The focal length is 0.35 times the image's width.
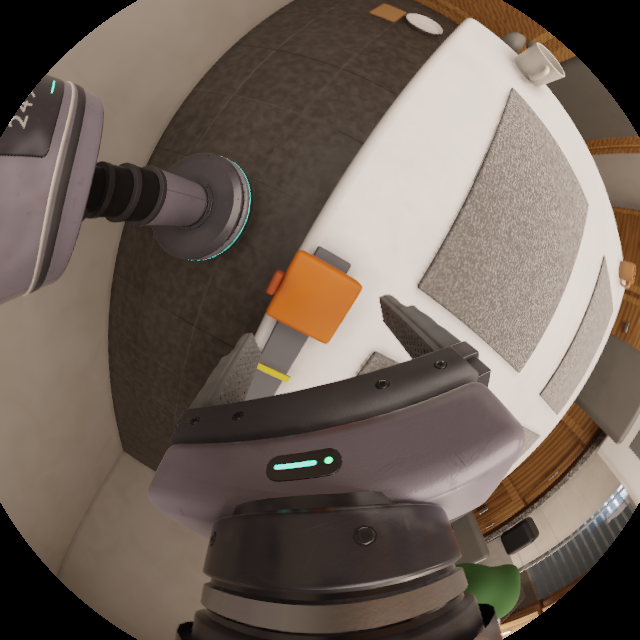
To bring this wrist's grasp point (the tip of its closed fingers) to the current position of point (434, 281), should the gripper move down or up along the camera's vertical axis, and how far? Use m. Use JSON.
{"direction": "up", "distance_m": 0.056}

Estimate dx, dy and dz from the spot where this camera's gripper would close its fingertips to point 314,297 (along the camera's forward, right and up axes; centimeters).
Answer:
(3.4, -0.4, 2.9)

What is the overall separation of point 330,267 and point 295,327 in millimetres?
72

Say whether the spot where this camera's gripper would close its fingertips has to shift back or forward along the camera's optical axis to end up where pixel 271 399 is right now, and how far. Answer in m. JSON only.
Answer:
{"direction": "back", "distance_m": 0.111}

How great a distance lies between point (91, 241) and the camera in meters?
0.644

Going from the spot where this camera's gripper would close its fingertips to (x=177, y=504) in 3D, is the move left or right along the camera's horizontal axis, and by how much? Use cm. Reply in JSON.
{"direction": "left", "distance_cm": 3.7}

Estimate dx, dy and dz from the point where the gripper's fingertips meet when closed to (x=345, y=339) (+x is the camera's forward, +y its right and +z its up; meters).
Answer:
(0.104, 0.035, -0.019)

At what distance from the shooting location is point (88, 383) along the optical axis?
922mm

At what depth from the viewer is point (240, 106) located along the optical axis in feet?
2.208

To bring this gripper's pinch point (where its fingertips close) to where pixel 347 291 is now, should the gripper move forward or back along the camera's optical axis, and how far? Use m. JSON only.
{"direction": "forward", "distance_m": 0.033}

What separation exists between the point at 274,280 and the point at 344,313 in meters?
0.078

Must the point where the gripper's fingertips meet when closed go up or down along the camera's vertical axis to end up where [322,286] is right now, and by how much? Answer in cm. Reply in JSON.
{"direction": "up", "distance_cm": 3.9}

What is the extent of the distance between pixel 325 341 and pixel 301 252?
0.315ft

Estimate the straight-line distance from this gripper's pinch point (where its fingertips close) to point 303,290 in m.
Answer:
0.049

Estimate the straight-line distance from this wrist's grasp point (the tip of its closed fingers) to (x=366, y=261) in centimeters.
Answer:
11.8

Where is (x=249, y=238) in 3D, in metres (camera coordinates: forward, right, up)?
(0.925, -0.319, 0.369)

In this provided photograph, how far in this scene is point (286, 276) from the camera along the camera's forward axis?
0.697 feet

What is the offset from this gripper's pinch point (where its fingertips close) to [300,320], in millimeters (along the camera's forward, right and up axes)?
(42, -18, 6)

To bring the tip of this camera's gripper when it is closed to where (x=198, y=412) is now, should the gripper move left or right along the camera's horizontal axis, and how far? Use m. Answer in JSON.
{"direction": "left", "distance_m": 0.047}

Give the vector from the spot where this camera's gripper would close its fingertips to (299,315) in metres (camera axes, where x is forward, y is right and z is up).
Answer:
(0.040, -0.019, 0.011)
